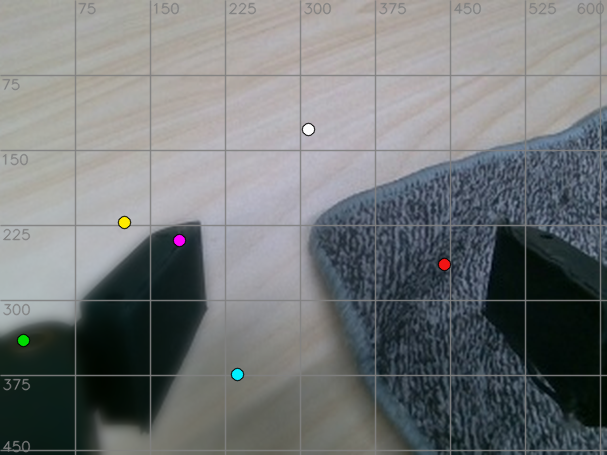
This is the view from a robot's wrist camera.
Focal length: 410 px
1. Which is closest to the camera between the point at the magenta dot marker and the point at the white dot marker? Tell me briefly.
The point at the magenta dot marker sits closer.
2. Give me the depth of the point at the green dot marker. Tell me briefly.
That's 65 mm.
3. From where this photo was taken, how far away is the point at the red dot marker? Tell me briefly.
Maybe 130 mm.
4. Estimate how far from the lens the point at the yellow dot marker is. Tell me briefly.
The depth is 132 mm.
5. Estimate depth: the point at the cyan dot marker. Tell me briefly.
The camera is 116 mm from the point at the cyan dot marker.
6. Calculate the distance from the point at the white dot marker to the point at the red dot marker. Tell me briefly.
It comes to 69 mm.
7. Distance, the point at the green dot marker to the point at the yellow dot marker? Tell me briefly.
It comes to 71 mm.
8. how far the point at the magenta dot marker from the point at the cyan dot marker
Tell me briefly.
Looks like 50 mm.
